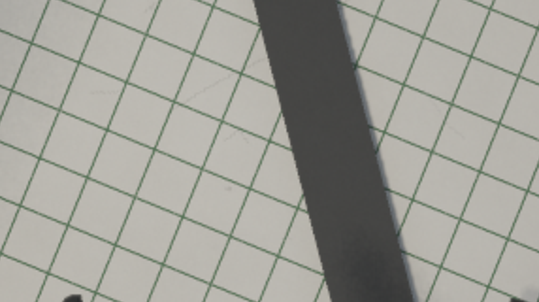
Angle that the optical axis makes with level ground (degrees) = 88°
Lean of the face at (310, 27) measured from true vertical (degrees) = 90°
